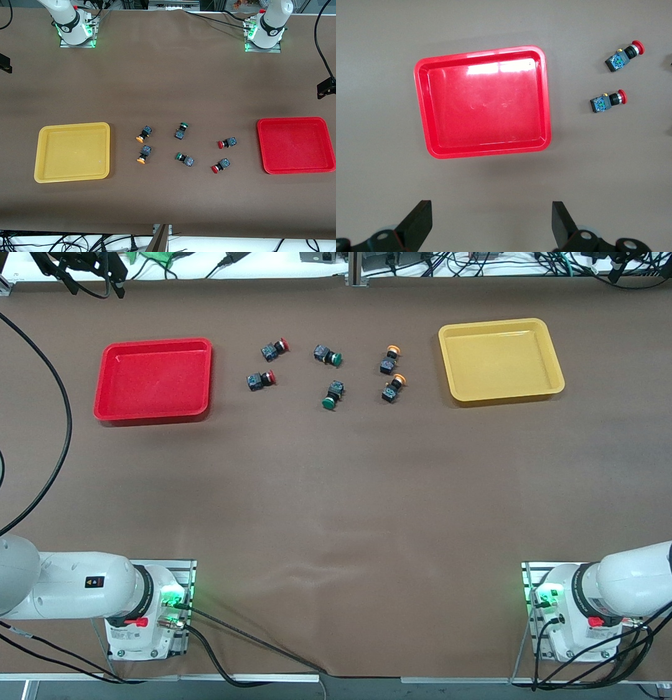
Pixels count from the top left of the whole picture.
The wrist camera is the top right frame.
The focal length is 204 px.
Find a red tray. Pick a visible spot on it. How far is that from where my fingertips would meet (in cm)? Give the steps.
Where the fingertips would meet: at (492, 205), depth: about 16.4 cm
Red tray: at (483, 99), depth: about 54.3 cm
Forward = object depth - fingertip depth = 54.3 - 16.4 = 37.9 cm
Right of the fingertips: about -4.9 cm
Down from the fingertips: about -13.8 cm
Straight-line distance = sqrt(forward^2 + right^2 + down^2) = sqrt(37.9^2 + (-4.9)^2 + (-13.8)^2) = 40.6 cm
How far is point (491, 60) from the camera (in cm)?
52.2
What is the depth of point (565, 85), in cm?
52.5
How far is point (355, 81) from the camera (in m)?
0.56
